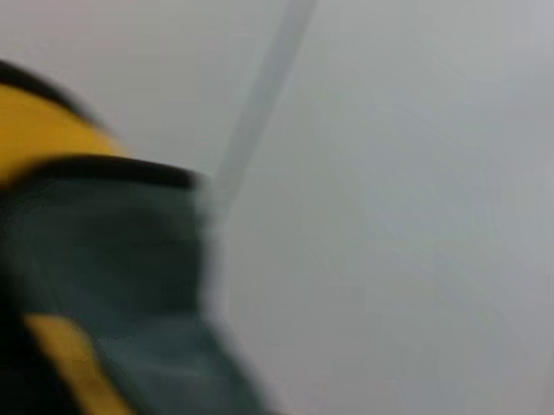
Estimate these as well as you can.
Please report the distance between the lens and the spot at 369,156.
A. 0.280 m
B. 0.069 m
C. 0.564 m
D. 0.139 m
C.

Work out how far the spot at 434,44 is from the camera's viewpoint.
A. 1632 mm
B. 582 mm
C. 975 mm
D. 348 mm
B.

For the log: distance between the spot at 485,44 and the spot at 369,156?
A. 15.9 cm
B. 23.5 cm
A.

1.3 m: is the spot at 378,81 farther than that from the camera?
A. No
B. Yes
A.

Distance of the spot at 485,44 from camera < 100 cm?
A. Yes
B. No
A.

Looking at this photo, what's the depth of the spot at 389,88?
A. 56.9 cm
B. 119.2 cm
A.

